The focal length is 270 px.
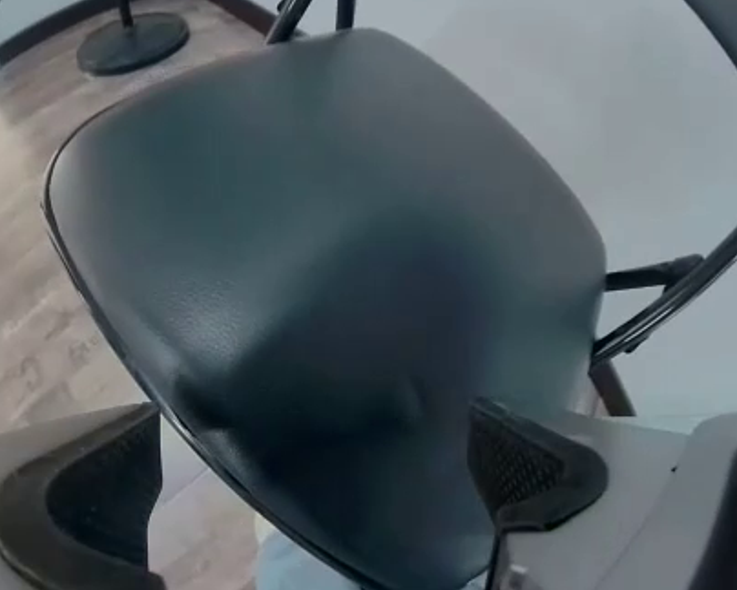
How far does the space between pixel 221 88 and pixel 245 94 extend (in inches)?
0.64

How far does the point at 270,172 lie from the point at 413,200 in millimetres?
74

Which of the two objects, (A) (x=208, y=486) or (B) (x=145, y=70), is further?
(B) (x=145, y=70)

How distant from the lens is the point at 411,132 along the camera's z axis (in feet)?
0.470

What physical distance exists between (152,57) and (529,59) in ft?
3.367

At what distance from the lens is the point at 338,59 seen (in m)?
0.161

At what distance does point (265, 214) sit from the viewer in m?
0.127

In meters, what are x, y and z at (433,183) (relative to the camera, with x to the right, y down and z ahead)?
(0.035, -0.057, 0.138)

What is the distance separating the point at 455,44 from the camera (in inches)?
18.89

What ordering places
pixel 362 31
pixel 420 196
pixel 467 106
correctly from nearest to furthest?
1. pixel 420 196
2. pixel 467 106
3. pixel 362 31

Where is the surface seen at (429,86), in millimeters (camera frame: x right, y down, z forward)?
(47, -139, 160)

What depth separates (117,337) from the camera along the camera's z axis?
81mm

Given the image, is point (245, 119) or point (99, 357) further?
point (99, 357)

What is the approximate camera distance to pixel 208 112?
0.403 ft

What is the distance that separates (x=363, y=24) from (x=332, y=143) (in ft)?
2.394

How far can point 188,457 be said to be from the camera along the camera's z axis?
1.301 feet

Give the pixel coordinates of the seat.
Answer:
(327, 227)

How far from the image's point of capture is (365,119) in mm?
131
